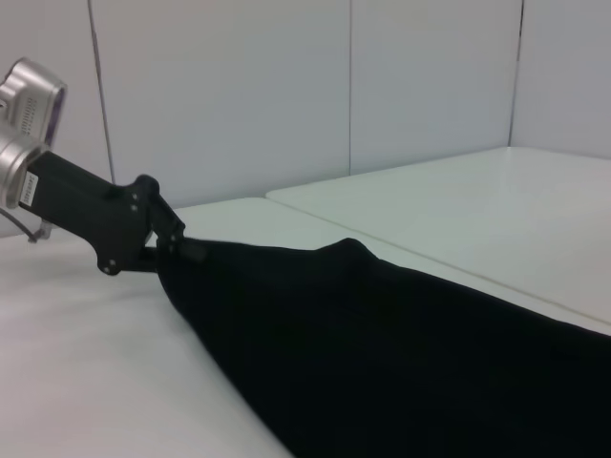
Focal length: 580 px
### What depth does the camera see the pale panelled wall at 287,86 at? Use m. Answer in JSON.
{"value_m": 0.866}

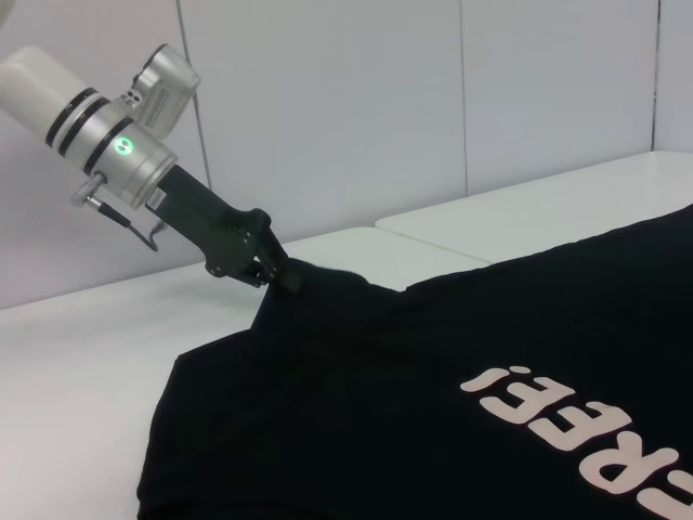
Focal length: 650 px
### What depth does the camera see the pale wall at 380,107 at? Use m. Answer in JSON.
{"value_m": 0.886}

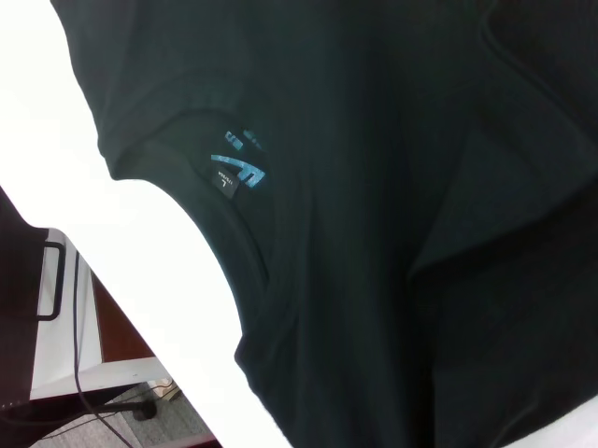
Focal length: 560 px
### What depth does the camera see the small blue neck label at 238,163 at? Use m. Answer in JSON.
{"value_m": 0.299}

